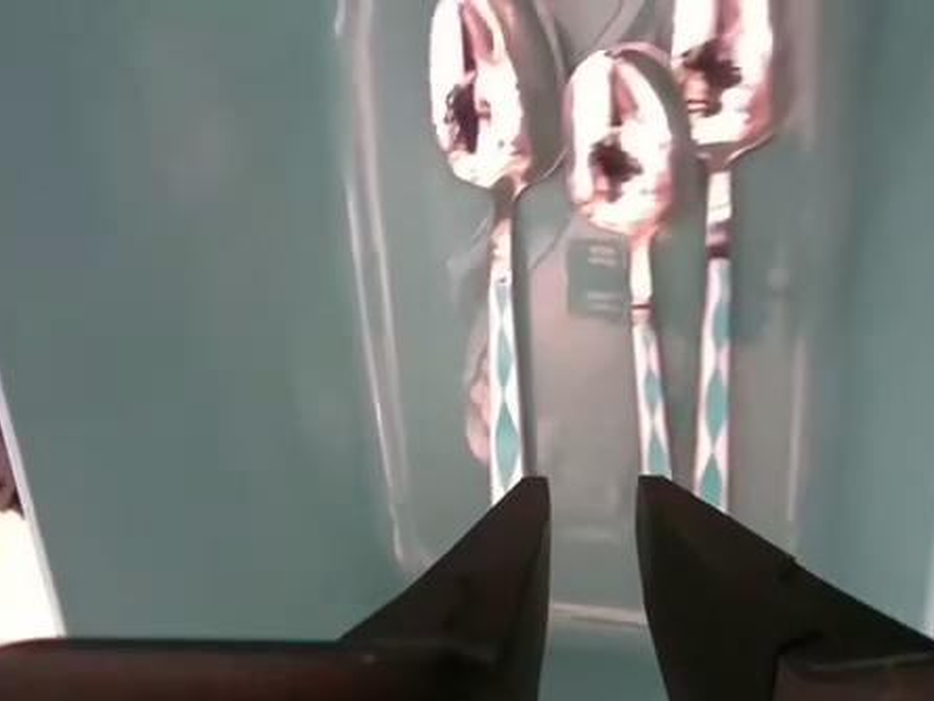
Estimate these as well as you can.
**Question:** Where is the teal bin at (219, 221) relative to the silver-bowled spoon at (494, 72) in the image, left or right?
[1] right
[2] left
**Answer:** 2

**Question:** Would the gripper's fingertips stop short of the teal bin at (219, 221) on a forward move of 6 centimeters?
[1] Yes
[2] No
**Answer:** 1

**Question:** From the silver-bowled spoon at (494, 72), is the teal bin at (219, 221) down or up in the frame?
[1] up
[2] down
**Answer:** 2

